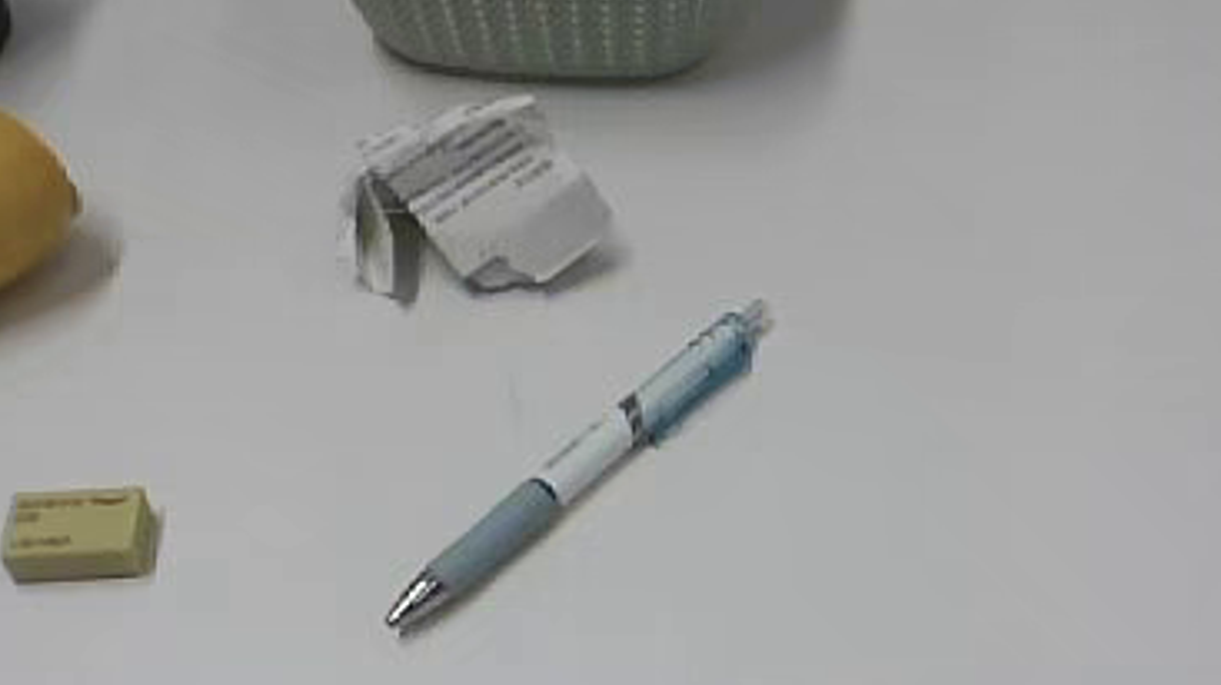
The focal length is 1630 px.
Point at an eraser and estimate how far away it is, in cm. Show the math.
Position in the image: (81, 533)
Edge pixels: (76, 489), (82, 579)
Size in pixels = sqrt((82 - 76)^2 + (579 - 489)^2) = 90 px
Physical size ≈ 2.3 cm
Distance = focal length * physical size / size in pixels = 1630 * 2.3 / 90 = 41.7 cm
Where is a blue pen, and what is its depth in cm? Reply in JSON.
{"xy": [580, 463], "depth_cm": 42.4}
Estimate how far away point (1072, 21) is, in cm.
56.1
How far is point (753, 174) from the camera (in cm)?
50.8
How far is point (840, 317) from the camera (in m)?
0.471
